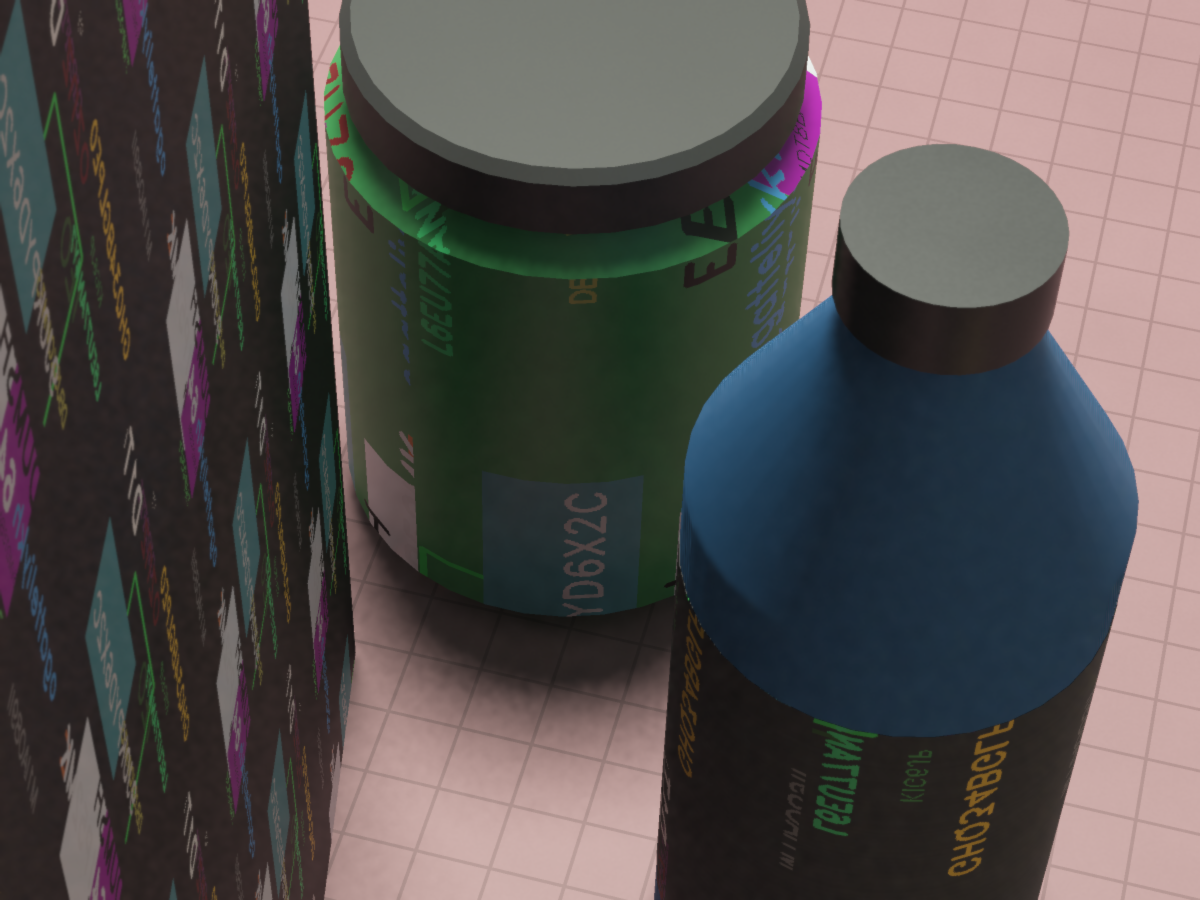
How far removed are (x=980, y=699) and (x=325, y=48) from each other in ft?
0.994

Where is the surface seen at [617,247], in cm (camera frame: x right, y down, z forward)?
(0.3, -3.3, 46.8)

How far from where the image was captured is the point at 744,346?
1.638 ft

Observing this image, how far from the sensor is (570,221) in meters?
0.462

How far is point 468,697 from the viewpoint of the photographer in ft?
1.749

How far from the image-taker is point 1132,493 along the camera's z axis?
40.8 cm

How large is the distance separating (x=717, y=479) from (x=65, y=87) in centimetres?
17.1

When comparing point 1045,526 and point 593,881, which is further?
point 593,881

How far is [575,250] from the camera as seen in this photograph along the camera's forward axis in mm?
467

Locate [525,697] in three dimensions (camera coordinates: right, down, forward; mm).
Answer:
(-14, 47, 533)

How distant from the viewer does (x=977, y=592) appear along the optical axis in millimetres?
388

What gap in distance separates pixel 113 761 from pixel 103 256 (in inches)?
2.11

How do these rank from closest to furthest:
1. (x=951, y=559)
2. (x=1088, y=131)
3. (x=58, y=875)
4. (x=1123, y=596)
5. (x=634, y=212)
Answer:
(x=58, y=875), (x=951, y=559), (x=634, y=212), (x=1123, y=596), (x=1088, y=131)

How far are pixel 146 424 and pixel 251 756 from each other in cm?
10.8

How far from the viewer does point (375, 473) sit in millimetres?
536

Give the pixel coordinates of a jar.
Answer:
[557,271]

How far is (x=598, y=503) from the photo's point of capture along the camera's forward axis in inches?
20.20

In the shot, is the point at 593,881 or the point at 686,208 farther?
the point at 593,881
